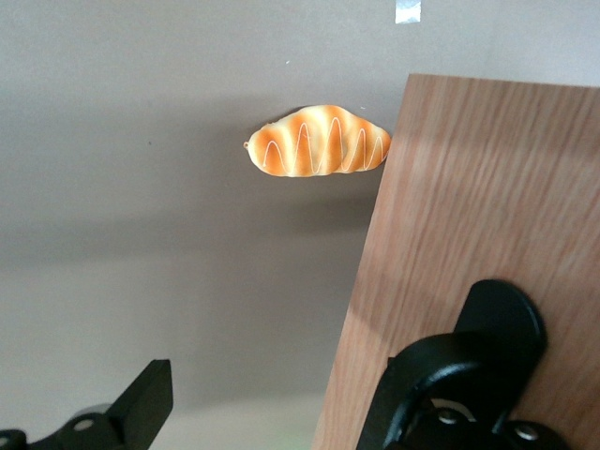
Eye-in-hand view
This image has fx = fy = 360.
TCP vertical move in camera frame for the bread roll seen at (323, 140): Up.
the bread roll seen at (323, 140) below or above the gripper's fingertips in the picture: Above.
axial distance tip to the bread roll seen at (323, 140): 165 millimetres.
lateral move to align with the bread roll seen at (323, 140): Right 31 millimetres.
